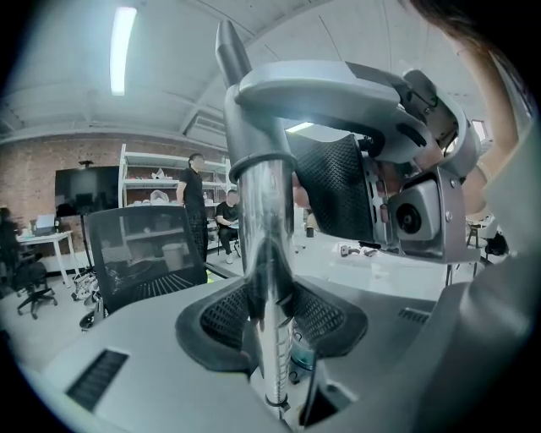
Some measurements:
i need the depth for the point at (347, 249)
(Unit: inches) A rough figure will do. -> I'd estimate 50 in.
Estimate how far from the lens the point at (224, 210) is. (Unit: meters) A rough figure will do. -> Roughly 2.21 m from the viewpoint.
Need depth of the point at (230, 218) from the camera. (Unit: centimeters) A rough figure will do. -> Close to 222 cm.
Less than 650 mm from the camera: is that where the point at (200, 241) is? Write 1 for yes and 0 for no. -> 0
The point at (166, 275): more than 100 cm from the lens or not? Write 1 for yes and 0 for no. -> 0
